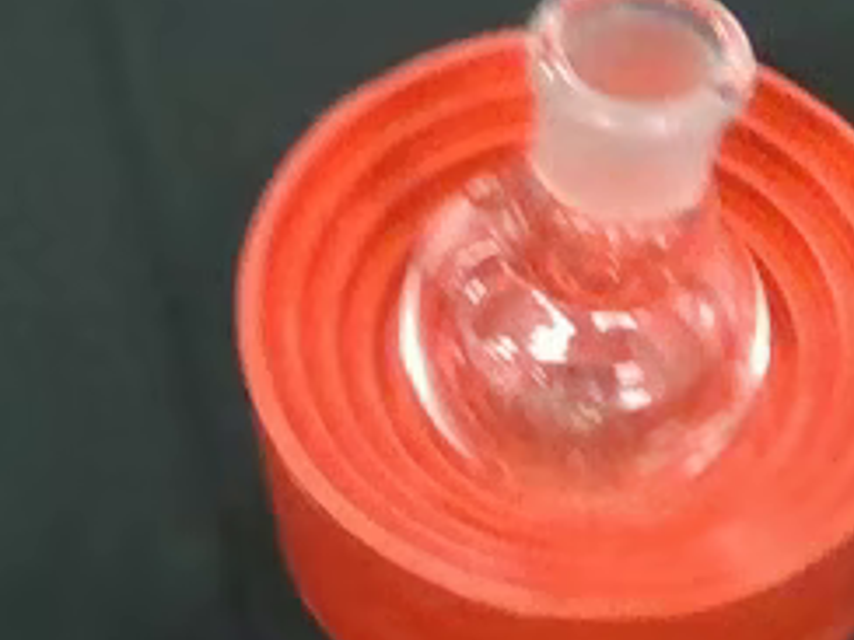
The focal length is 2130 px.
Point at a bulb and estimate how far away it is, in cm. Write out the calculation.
Location: (586, 306)
Opposite edges: (421, 234), (729, 234)
Size in pixels = 729 - 421 = 308 px
Actual size ≈ 4.4 cm
Distance from the camera = focal length · actual size / size in pixels = 2130 · 4.4 / 308 = 30.4 cm
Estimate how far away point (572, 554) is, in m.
0.279
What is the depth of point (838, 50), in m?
0.372
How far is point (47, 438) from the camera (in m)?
0.344
